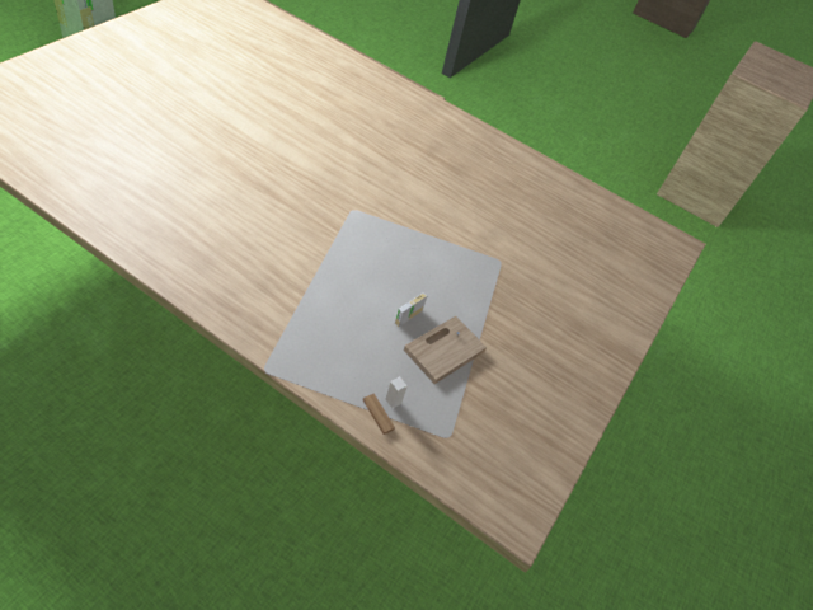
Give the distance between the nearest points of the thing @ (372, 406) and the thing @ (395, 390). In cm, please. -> roughly 1.4cm
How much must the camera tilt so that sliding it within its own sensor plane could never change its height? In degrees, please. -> roughly 40°
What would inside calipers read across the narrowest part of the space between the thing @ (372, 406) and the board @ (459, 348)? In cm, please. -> roughly 10.0cm
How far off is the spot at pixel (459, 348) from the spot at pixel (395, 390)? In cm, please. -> roughly 17.0cm
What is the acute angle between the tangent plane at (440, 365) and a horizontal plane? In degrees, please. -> roughly 0°
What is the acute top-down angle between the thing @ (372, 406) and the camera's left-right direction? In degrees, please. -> roughly 59°
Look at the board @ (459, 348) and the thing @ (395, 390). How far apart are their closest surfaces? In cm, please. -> roughly 7.0cm
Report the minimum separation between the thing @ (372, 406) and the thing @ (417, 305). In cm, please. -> roughly 15.1cm
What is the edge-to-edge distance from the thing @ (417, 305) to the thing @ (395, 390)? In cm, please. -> roughly 14.0cm
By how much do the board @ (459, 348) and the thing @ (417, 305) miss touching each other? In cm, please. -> roughly 4.3cm
